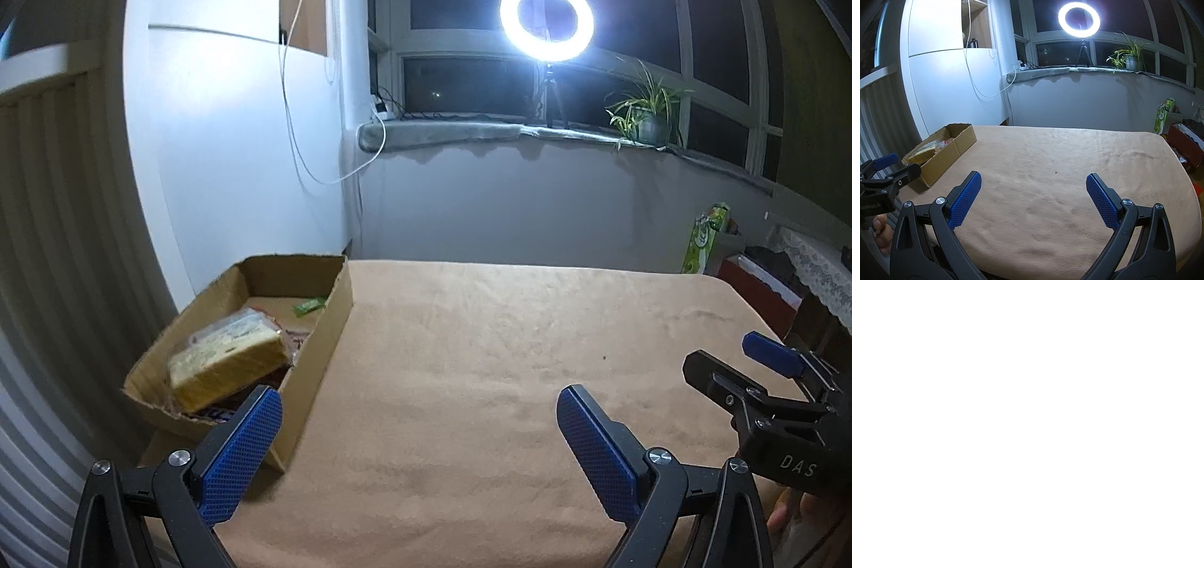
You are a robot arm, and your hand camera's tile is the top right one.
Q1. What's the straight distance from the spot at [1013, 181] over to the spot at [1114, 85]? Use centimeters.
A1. Straight line: 75.3 cm.

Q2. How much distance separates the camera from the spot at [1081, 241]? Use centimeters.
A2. That's 13.4 cm.

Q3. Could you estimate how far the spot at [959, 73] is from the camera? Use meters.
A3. Close to 0.503 m.

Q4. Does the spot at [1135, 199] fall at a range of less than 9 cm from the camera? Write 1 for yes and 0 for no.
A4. 0

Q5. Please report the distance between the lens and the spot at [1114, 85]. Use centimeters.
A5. 63.6 cm from the camera.

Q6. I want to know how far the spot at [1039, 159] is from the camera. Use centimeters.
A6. Maybe 31.6 cm.

